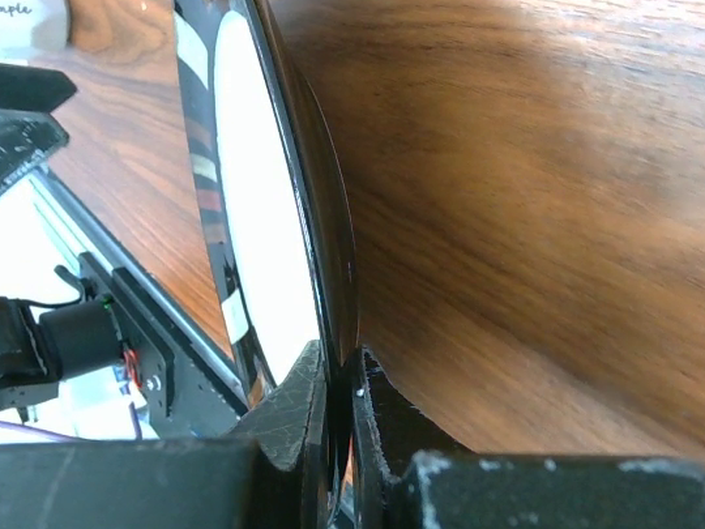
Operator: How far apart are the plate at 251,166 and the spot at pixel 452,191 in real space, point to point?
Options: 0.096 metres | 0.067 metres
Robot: 0.096 metres
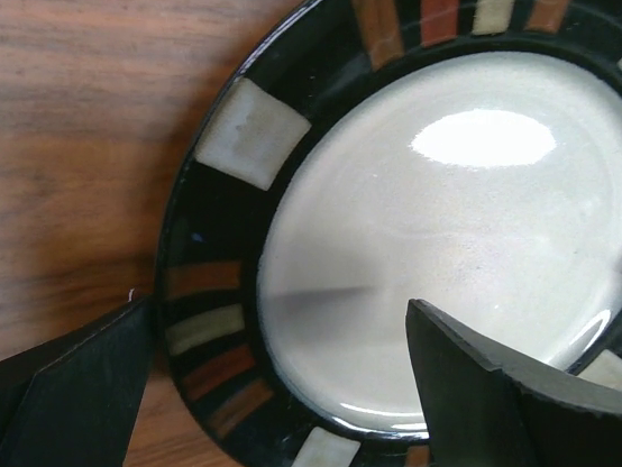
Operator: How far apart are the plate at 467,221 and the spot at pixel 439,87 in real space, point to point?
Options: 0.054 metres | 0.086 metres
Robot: 0.054 metres
